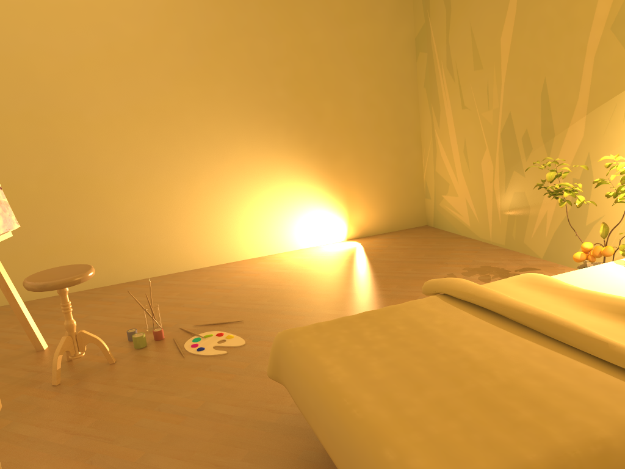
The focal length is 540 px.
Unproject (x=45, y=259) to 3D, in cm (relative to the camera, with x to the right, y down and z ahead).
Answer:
(-215, 20, 435)

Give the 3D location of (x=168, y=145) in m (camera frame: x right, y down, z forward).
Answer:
(-1.20, -0.75, 4.52)

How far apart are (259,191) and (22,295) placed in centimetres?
211

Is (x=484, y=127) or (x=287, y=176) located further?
(x=287, y=176)

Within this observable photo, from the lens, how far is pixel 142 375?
110 inches

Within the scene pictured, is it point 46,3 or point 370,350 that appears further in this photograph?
point 46,3

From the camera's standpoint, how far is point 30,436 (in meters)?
2.33

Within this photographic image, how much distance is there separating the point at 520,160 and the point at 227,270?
250 cm

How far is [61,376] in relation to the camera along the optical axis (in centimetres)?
290

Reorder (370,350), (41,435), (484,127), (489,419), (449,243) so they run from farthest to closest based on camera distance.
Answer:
1. (449,243)
2. (484,127)
3. (41,435)
4. (370,350)
5. (489,419)

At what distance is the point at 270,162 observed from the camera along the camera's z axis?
4.83 meters

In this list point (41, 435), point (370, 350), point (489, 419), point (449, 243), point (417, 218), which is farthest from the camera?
point (417, 218)

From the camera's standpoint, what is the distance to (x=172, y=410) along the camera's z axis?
2.42 m

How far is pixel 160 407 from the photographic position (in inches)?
96.8

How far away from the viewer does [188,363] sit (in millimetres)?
2890

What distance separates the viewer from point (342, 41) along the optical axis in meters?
4.86

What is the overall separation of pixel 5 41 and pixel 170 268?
2.13m

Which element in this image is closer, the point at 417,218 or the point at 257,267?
the point at 257,267

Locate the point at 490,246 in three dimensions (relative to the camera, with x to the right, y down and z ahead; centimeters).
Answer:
(147, 10, 447)

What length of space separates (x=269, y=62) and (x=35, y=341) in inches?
113

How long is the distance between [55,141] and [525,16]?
11.8 feet

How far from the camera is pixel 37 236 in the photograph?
430 cm

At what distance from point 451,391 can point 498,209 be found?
3.12 metres
